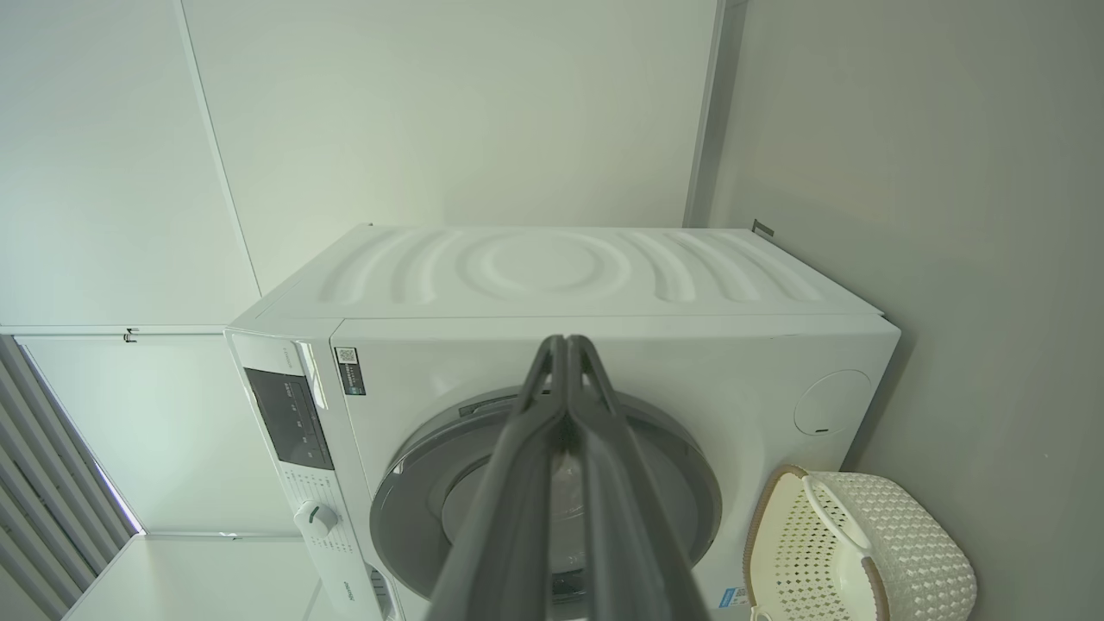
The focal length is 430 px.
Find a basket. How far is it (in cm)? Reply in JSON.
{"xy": [822, 553], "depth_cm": 60.4}
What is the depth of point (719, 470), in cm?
55.1
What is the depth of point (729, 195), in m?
0.886
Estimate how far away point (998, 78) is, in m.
0.383
